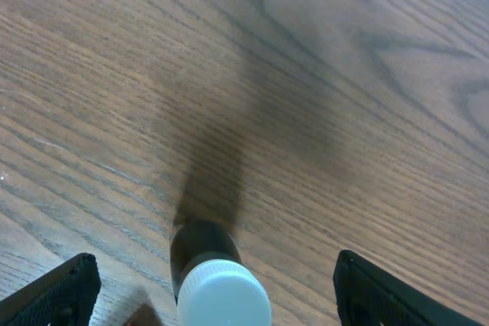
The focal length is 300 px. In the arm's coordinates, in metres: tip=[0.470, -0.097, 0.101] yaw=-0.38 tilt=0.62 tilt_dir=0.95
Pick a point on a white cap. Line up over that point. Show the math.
White cap: at (224, 294)
Going straight down, the gripper lands at: (206, 267)
Gap right in the image ≈ 0.005 m
Gap up in the image ≈ -0.008 m
Image right, in the arm's axes = (cos(yaw), sin(yaw)) = (cos(-0.38), sin(-0.38)) = (0.929, -0.371)
Image up, in the arm's axes = (-sin(yaw), cos(yaw)) = (0.371, 0.929)
Move = gap right · image right + gap up · image up = 0.005 · (0.929, -0.371) + (-0.008) · (0.371, 0.929) = (0.002, -0.009) m
New position = tip + move = (0.470, -0.097) + (0.002, -0.009) = (0.472, -0.106) m
Length of the move = √(0.002² + (-0.009)²) = 0.009 m
Lined up to begin with (within 0.02 m)? 0.009 < 0.02, so yes
